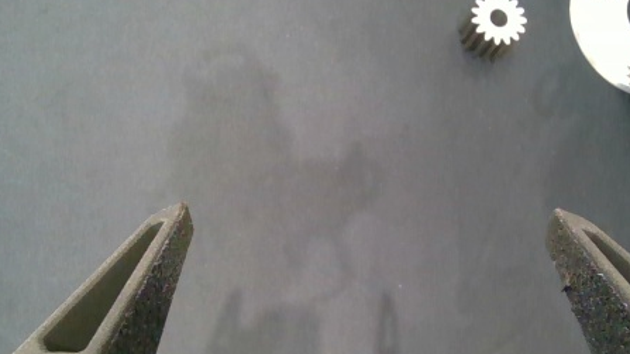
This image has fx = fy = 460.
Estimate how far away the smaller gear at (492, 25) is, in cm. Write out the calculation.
True size ≈ 3.9 cm
Endpoints: (471, 11), (514, 40)
Size in pixels = √((514 − 471)² + (40 − 11)²) = 52 px
Depth = focal length × true size ÷ size in pixels = 460 × 3.9 ÷ 52 = 34.5 cm
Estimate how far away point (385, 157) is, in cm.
34.1
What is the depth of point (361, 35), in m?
0.35
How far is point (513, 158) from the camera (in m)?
0.35
